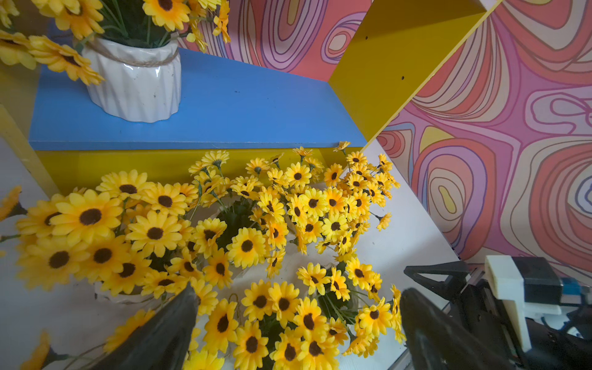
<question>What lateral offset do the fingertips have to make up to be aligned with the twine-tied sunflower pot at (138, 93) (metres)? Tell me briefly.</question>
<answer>Probably 0.163 m to the left.</answer>
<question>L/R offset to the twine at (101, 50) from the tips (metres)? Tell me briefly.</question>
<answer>0.172 m to the left, more or less.</answer>
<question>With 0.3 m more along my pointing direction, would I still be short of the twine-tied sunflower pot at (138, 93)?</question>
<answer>No</answer>
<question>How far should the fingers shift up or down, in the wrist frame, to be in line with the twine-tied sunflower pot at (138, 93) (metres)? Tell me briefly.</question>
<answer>0.068 m up in the wrist view.</answer>
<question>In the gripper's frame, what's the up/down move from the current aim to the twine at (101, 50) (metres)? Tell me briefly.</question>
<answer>0.102 m up in the tool frame.</answer>
